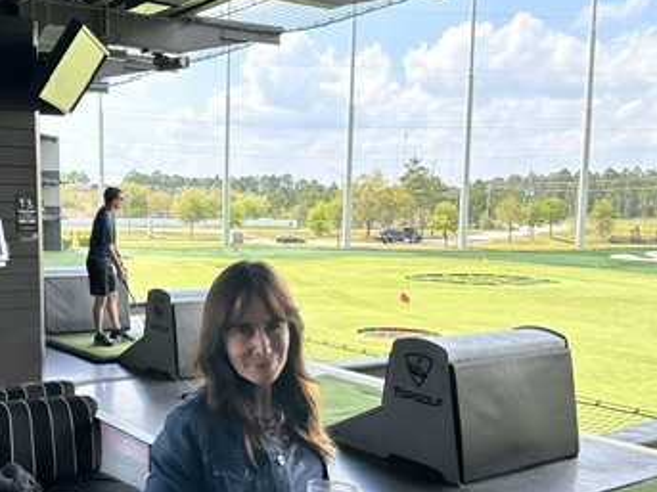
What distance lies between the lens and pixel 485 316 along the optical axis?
26460 millimetres

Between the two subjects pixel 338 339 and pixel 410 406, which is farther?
pixel 338 339

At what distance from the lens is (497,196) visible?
22.5 meters

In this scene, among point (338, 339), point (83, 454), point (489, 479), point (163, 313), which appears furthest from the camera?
point (338, 339)

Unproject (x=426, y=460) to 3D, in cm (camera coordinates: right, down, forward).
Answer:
(68, 150, 576)

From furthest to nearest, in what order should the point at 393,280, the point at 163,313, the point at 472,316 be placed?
the point at 393,280, the point at 472,316, the point at 163,313

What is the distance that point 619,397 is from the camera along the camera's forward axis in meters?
15.8

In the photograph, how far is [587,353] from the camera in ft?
66.9

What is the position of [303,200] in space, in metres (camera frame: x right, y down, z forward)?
(-0.63, -1.10, 20.36)

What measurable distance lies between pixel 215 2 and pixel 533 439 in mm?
4375

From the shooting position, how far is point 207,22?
894cm

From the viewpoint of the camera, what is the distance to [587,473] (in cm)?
592

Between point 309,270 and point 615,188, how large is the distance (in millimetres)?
15874

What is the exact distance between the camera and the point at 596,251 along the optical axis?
84.5 feet

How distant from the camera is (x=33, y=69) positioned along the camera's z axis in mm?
6430

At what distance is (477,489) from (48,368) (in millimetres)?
5354

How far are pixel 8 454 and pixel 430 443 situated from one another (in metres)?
2.89

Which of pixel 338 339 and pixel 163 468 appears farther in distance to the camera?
pixel 338 339

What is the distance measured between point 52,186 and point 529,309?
1610cm

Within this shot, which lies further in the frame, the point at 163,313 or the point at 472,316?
the point at 472,316

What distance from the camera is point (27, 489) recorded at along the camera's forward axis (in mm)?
3888

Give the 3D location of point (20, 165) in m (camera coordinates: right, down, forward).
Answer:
(-2.50, -0.65, 6.53)

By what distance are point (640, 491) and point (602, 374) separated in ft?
44.1
